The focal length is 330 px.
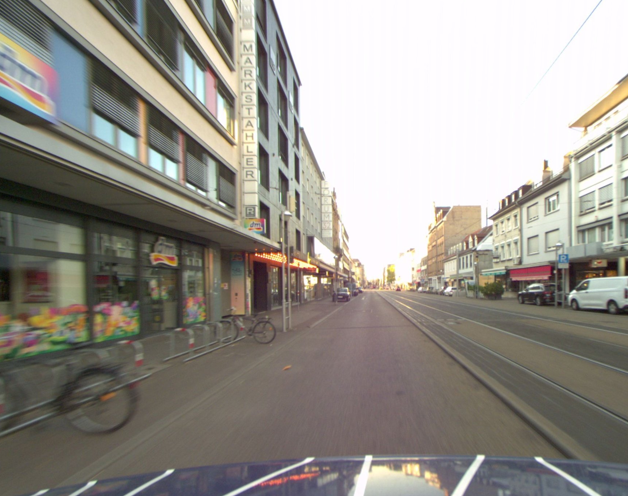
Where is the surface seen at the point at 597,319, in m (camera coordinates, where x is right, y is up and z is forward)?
(13.24, -3.24, 13.18)

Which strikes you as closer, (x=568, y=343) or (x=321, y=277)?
(x=568, y=343)

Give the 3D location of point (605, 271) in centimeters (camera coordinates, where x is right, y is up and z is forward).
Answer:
(2251, -167, 2216)

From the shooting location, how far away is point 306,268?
104 feet

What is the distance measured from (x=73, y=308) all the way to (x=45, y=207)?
2246 millimetres

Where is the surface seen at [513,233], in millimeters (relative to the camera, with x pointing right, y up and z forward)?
(23050, 1739, 35314)

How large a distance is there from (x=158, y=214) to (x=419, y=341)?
301 inches

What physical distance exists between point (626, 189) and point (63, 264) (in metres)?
28.6

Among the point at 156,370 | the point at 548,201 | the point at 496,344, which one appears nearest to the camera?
the point at 156,370

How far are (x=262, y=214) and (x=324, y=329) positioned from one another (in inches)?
431

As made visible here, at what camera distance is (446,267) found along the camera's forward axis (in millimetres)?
69579

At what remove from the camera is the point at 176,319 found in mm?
12367

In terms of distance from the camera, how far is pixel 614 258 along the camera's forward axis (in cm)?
1930

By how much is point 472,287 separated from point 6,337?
4275 centimetres

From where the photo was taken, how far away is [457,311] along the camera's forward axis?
18.1 m

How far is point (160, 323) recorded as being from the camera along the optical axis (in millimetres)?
11521

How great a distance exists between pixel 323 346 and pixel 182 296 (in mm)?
5613

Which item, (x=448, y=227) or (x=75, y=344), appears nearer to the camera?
(x=75, y=344)

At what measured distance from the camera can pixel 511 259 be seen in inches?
1398

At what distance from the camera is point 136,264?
404 inches

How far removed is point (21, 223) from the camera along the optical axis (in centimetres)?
739

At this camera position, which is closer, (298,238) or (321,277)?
(298,238)

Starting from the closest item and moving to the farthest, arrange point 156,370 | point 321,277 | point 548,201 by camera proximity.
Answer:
point 156,370
point 548,201
point 321,277
